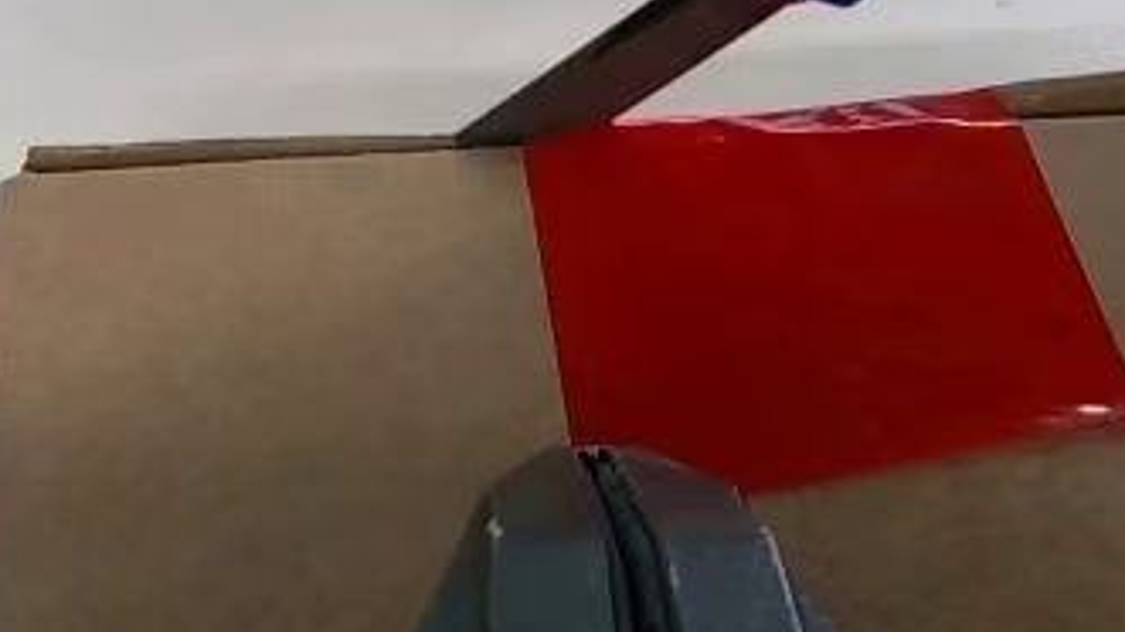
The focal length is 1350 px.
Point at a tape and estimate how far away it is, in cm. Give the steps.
Position in the image: (820, 287)
Edge pixels: (555, 331), (1072, 246)
Apparent size = sqrt((1072 - 555)^2 + (331 - 246)^2) = 524 px
Real size ≈ 4.8 cm
Distance = focal length * real size / apparent size = 1350 * 4.8 / 524 = 12.4 cm
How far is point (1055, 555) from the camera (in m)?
0.103
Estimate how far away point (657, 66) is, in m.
0.129
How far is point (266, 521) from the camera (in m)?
0.105
